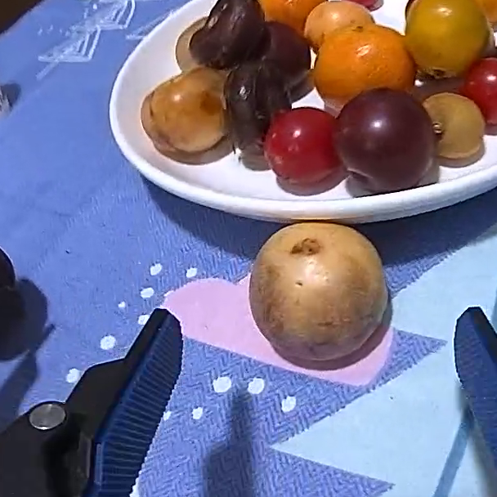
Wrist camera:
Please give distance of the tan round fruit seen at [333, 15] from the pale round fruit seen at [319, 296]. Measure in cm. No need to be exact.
About 16 centimetres.
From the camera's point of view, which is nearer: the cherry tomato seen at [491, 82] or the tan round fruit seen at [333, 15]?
The cherry tomato.
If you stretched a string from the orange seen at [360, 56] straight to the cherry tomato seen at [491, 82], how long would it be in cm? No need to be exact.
About 6 centimetres.
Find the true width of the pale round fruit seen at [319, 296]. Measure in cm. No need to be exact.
About 4 centimetres.
